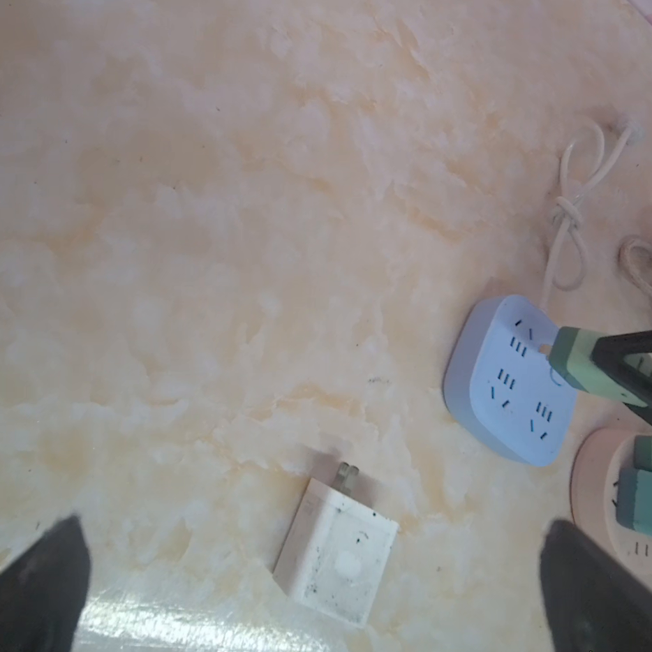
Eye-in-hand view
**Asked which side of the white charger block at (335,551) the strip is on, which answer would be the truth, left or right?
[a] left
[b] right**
b

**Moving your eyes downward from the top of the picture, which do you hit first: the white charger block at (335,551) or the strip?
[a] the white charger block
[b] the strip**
b

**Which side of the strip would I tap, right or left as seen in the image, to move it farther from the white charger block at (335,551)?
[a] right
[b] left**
b

